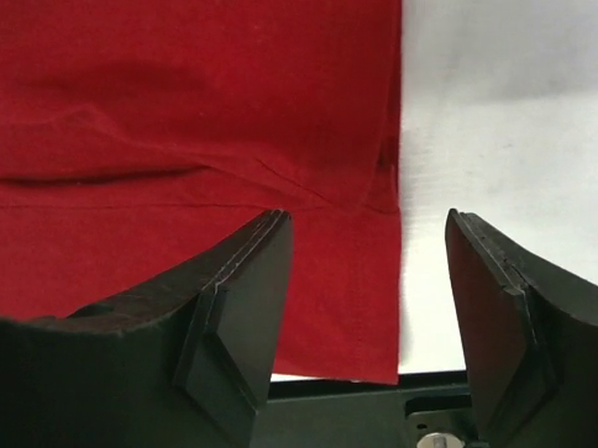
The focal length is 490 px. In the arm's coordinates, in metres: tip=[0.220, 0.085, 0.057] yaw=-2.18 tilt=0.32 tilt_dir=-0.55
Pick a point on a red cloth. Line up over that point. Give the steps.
Red cloth: pixel (189, 16)
Going straight down, the gripper lands at: (364, 136)
Offset right in the picture ≈ -0.061 m
Offset up in the picture ≈ 0.045 m
Picture right, in the arm's axes = (cos(yaw), sin(yaw)) = (cos(-2.18), sin(-2.18)) = (-0.572, -0.820)
Picture up, in the arm's axes = (-sin(yaw), cos(yaw)) = (0.820, -0.572)
Move = offset right × picture right + offset up × picture up = -0.061 × (-0.572, -0.820) + 0.045 × (0.820, -0.572) = (0.072, 0.024) m
New position = tip + move = (0.220, 0.085) + (0.072, 0.024) = (0.292, 0.109) m
Length of the move = √(0.072² + 0.024²) = 0.076 m
Lined up to begin with (within 0.02 m)? 0.076 ≥ 0.02, so no
